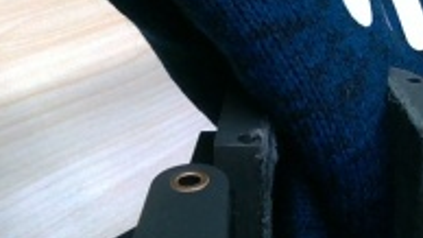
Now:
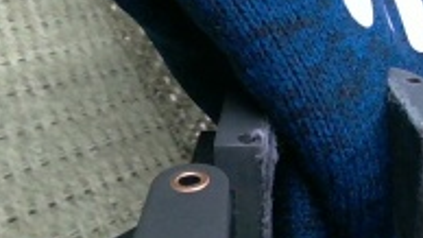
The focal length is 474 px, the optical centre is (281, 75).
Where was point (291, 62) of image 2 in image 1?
moved
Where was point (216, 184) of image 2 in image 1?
on the gripper
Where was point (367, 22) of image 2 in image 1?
moved
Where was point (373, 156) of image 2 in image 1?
moved
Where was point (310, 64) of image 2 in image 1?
moved
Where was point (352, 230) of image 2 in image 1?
moved
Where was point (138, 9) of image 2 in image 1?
on the gripper
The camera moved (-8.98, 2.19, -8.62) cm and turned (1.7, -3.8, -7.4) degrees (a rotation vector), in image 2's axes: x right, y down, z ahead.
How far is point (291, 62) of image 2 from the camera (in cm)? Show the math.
In image 1: it moved, so can't triangulate
Depth ≈ 8.3 cm
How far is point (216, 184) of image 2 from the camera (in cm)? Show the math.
In image 1: it moves with the camera, so can't triangulate
Depth ≈ 6.9 cm
